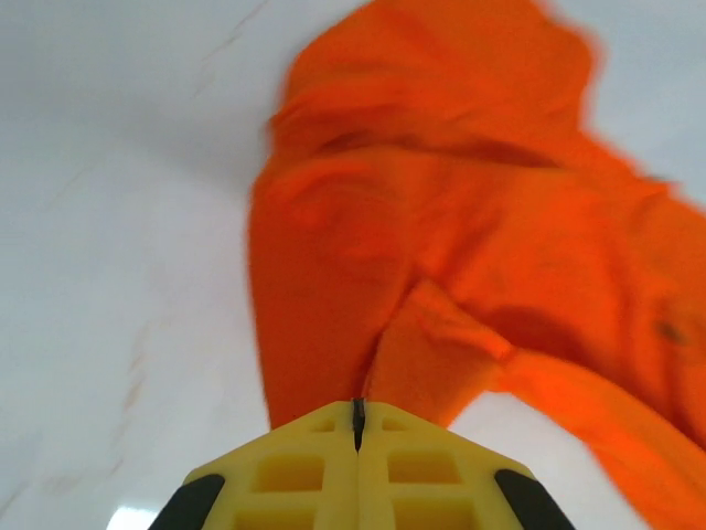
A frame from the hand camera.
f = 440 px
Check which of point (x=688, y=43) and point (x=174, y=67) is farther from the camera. Point (x=688, y=43).
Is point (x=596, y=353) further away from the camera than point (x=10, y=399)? Yep.
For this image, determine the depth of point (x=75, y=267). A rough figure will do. 26 centimetres.
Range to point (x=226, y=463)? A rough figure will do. 7 centimetres.
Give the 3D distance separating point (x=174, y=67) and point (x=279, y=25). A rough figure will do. 8 centimetres.
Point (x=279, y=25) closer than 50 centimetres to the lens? Yep.
